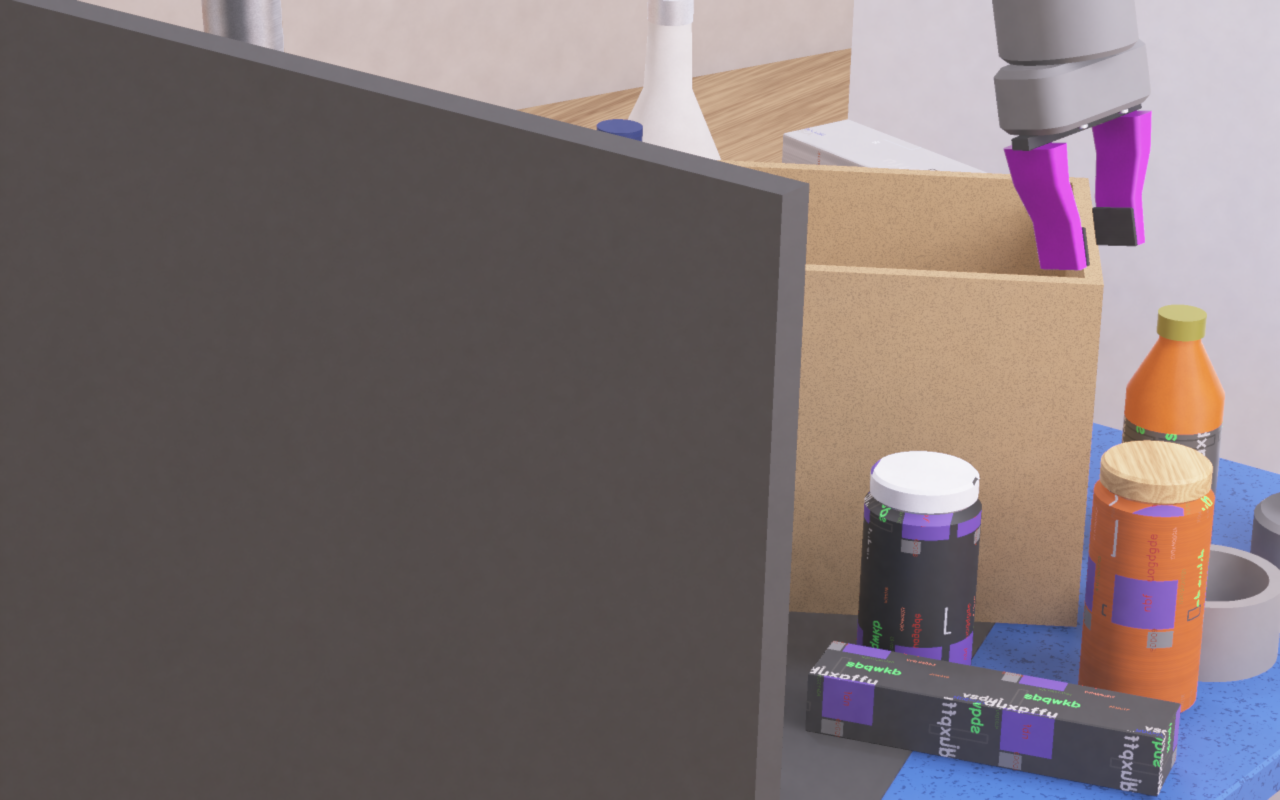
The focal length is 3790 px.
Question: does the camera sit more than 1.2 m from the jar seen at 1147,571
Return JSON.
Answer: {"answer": true}

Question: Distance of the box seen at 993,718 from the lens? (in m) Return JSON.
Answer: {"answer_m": 2.10}

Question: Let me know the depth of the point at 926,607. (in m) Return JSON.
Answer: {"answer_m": 2.16}

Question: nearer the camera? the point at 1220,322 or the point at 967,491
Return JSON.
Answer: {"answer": "point at 967,491"}

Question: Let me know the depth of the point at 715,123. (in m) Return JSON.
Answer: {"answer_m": 6.09}

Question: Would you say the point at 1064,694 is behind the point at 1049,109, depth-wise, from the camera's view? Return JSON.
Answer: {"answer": true}

